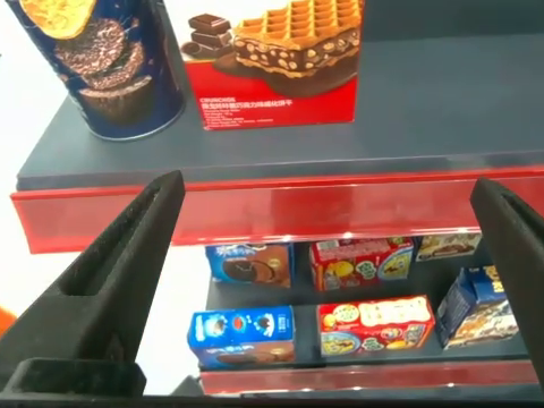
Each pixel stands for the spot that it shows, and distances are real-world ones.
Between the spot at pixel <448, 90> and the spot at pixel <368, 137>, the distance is 78 millimetres.
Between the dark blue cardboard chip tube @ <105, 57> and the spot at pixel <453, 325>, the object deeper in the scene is the spot at pixel <453, 325>.
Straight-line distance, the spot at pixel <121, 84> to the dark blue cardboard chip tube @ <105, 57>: 16 millimetres.
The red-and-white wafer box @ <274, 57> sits 190 millimetres from the camera.
